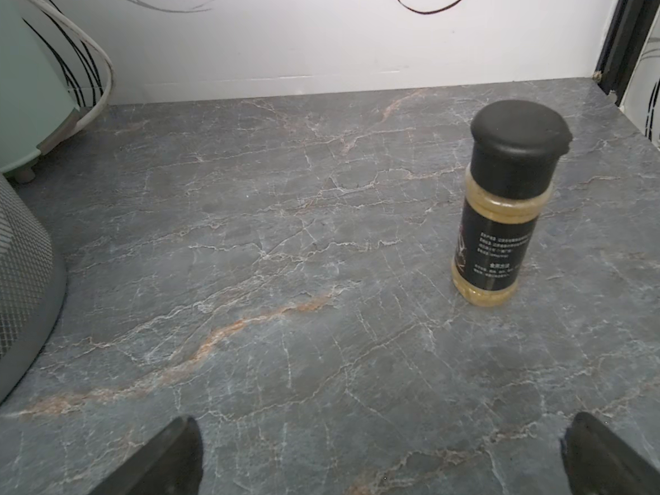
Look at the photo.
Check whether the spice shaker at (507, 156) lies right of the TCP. yes
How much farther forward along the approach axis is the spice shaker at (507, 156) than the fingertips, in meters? ~0.089 m
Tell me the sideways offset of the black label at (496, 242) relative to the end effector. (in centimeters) right by 5.5 cm
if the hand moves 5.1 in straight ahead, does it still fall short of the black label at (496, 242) no
